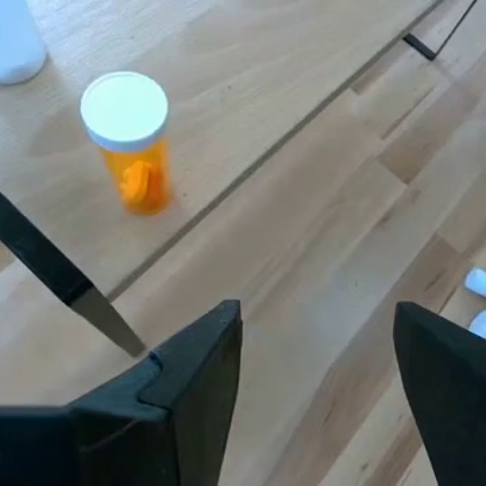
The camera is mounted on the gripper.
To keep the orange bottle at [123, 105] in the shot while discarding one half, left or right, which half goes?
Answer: Right.
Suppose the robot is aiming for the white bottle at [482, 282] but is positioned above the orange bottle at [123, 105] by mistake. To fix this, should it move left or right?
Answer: Right.
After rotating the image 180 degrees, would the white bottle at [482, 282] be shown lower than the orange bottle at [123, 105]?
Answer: No.
